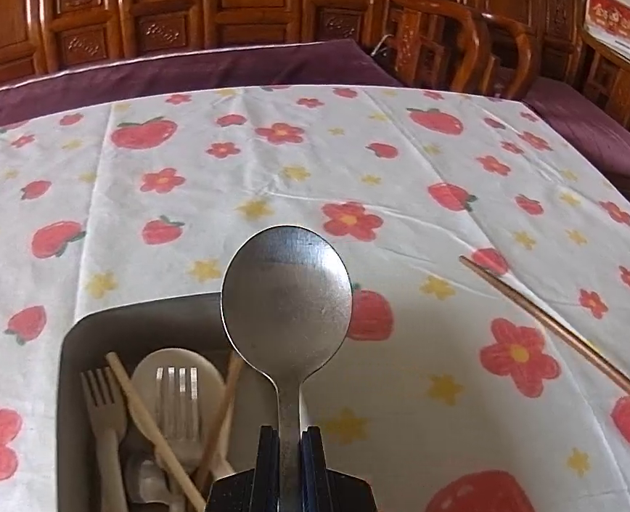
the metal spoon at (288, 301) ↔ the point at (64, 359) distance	0.147 m
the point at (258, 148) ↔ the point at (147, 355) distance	0.297 m
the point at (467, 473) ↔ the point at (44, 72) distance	1.309 m
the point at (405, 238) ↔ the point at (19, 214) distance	0.370 m
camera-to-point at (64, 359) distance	0.207 m
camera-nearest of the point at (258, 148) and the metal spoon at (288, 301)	the metal spoon at (288, 301)
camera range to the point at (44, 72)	1.003 m
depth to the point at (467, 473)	0.234 m
